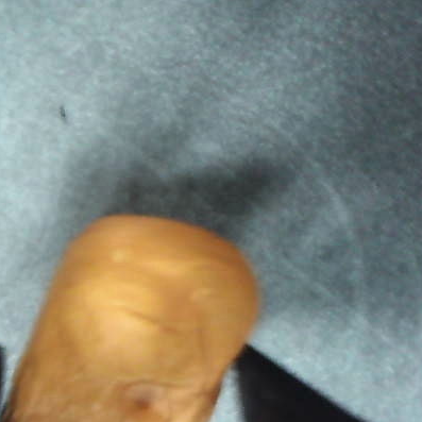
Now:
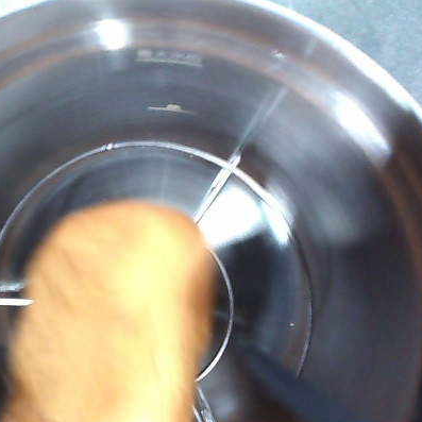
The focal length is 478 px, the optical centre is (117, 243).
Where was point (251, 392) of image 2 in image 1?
on the gripper
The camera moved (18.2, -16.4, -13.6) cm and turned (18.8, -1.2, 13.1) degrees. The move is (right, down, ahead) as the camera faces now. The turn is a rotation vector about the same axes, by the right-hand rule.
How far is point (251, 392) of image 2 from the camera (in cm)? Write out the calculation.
Same point in image 1: it moves with the camera, so can't triangulate
Depth by eye: about 10.8 cm
